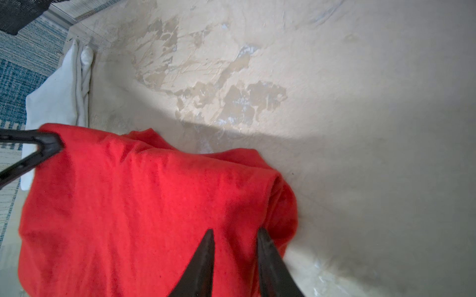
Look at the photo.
Which side, right or left, should the arm veer to deliberately nudge the white t-shirt at (56, 102)?
(a) right
(b) left
=> b
Suppose the robot wants the red cloth at (141, 206) dead centre in its view. Should it rotate the camera right or left?
(a) left
(b) right
=> a
